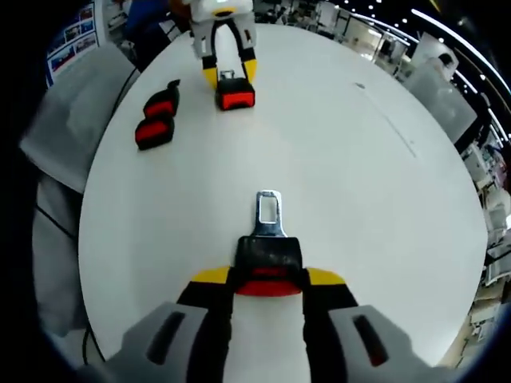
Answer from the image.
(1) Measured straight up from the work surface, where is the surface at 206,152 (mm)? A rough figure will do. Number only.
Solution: 0
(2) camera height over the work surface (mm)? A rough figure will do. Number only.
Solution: 147
